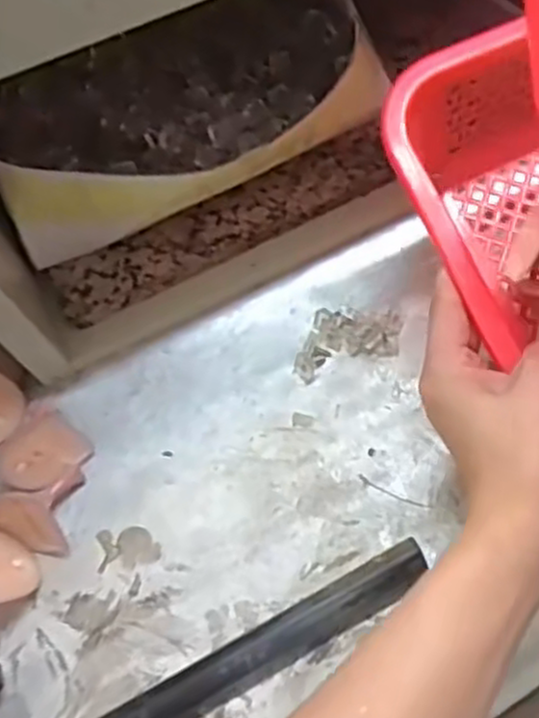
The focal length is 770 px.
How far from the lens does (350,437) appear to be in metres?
0.476

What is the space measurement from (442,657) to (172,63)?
0.441m

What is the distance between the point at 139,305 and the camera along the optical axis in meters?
0.550

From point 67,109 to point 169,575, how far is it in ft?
1.041

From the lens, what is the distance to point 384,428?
1.559 feet

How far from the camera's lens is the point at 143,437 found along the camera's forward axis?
0.513 metres

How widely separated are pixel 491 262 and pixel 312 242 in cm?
13.7

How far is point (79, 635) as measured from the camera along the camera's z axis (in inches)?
18.23

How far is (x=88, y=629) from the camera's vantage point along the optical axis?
1.518 feet

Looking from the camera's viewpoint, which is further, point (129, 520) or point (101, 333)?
point (101, 333)

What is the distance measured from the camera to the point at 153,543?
1.553 ft

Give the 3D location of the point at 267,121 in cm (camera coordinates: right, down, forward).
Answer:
(0.1, -16.0, 51.1)

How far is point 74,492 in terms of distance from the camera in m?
0.502

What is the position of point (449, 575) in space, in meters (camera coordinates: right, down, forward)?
(0.078, 0.091, 0.325)

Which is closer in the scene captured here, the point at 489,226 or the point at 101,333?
the point at 489,226

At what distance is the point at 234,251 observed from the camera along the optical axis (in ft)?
1.797

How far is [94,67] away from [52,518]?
12.21 inches

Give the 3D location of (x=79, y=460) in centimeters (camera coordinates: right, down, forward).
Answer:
(-11.0, 5.9, 50.8)

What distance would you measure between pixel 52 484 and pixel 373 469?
0.192 metres

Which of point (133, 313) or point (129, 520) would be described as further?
point (133, 313)

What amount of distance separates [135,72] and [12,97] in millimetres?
84
